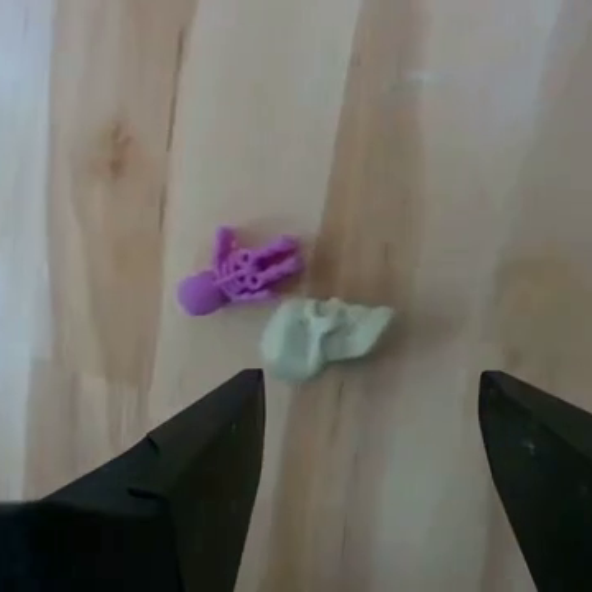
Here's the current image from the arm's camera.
Estimate the left/right move needed to align the gripper with the pale cream-green skull @ (323, 331). (in metres)
Answer:
0.011 m left
how much up/down does the arm need to go, in the gripper frame, to face the pale cream-green skull @ (323, 331) straight on
(in metres)
Answer:
0.002 m up
how far till the fingertips are even with the pale cream-green skull @ (323, 331)
(in metres)
Answer:
0.027 m
